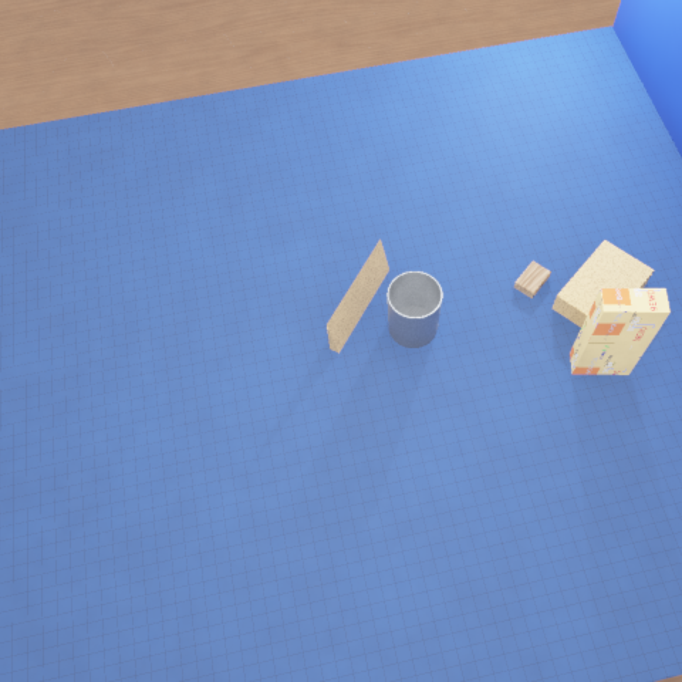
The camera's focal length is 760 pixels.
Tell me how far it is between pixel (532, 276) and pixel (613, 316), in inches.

about 8.6 in

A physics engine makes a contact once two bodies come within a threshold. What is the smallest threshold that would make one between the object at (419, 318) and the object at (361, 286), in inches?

about 1.5 in

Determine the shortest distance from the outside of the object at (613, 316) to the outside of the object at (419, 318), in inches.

about 7.4 in

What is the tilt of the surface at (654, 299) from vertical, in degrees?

about 90 deg

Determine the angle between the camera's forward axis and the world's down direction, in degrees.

about 28 deg

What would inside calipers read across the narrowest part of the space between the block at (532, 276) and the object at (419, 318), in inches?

about 5.0 in

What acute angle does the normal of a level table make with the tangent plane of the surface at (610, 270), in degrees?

about 90 deg

